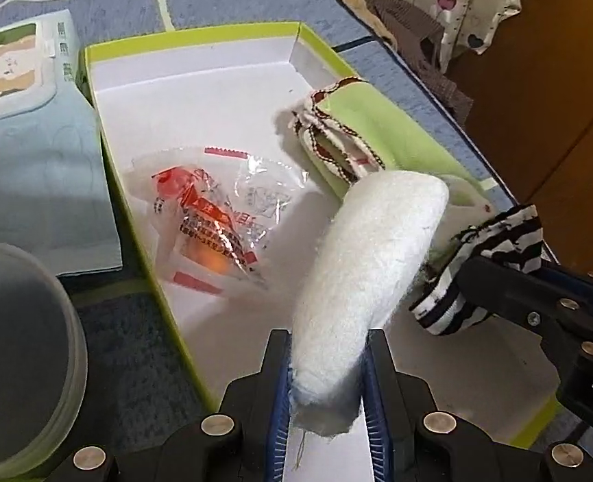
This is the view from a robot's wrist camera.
What is the distance between the camera and the pale blue cloth seen at [16, 201] in centimetres? Use a full sentence.
Answer: The distance between the lens and the pale blue cloth seen at [16, 201] is 12.6 cm.
Which lies at a shorter distance from the camera: the rolled white towel seen at [373, 270] or the open green-rimmed box seen at [187, 44]? Use a full sentence.
Answer: From the camera's viewpoint, the closer of the rolled white towel seen at [373, 270] and the open green-rimmed box seen at [187, 44] is the rolled white towel.
Distance from the pale blue cloth seen at [16, 201] to the open green-rimmed box seen at [187, 44] in centimetres? Use a full sentence.
Answer: The vector from the open green-rimmed box seen at [187, 44] to the pale blue cloth seen at [16, 201] has a length of 16.2 cm.
So how far away from us is the sock seen at [489, 248] in this picture in centimetres? Use a full sentence.
Answer: The sock seen at [489, 248] appears at a camera distance of 15.3 cm.
Can you tell how far the surface at [207, 299] is from the camera in centimetres? Use a full sentence.
Answer: The surface at [207, 299] appears at a camera distance of 17.3 cm.
I'm trying to figure out if the green cloth seen at [365, 125] or the surface at [261, 480] is closer to the camera. Which? Use a full sentence.
Answer: Measured from the camera, the closer of the green cloth seen at [365, 125] and the surface at [261, 480] is the surface at [261, 480].
distance from camera to the surface at [137, 418] in centimetres? Use a full sentence.
Answer: The estimated depth of the surface at [137, 418] from the camera is 14.3 cm.
Which of the surface at [348, 361] and the surface at [485, 175] is at the greater distance from the camera? Use a full sentence.
Answer: Measured from the camera, the farther of the surface at [348, 361] and the surface at [485, 175] is the surface at [485, 175].
